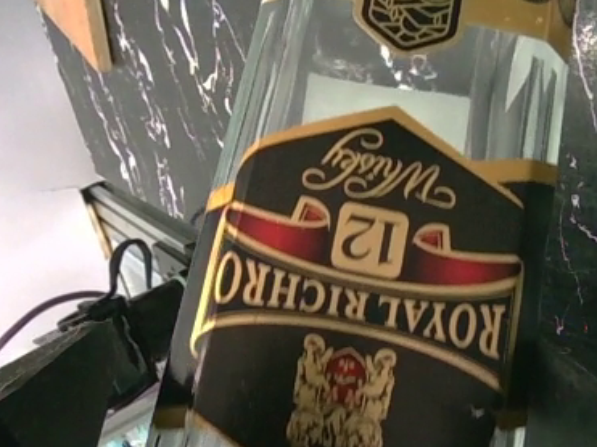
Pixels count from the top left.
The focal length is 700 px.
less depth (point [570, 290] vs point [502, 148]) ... point [502, 148]
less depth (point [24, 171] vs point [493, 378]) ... point [493, 378]
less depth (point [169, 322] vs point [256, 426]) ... point [256, 426]
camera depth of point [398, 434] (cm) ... 11.0
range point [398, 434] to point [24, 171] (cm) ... 79.1
